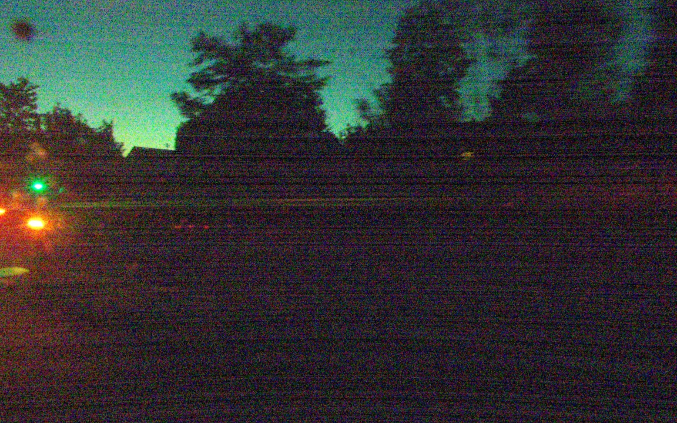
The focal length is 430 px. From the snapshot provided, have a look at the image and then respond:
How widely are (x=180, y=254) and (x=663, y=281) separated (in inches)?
486

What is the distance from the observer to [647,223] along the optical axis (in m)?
11.7

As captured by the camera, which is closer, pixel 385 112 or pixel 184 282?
pixel 184 282

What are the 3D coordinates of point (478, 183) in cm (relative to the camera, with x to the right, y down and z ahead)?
(575, -110, 1733)

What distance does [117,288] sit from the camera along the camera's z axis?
303 inches

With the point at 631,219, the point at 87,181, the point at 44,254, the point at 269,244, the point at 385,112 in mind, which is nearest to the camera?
the point at 44,254

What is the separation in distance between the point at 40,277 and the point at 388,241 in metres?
9.58

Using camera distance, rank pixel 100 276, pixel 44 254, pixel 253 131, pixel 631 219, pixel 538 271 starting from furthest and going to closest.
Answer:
pixel 253 131
pixel 631 219
pixel 538 271
pixel 100 276
pixel 44 254

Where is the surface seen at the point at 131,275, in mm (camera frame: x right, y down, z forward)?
(-4363, 1301, 9132)

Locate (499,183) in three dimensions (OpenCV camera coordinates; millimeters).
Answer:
(6443, -1092, 16950)

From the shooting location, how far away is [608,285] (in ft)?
27.5

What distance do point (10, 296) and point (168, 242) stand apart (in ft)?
33.7

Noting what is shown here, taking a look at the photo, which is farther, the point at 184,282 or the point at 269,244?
the point at 269,244

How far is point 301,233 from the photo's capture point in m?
16.7

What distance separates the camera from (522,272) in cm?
1006

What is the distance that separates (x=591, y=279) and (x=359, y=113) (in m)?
14.3

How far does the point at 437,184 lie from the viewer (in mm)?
18255

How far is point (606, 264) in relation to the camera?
1046 cm

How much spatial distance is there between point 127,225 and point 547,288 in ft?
68.7

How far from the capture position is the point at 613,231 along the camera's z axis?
38.4 ft

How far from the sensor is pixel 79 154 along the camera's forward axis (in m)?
36.8

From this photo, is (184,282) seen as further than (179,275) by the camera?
No

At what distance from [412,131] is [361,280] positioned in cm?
1131
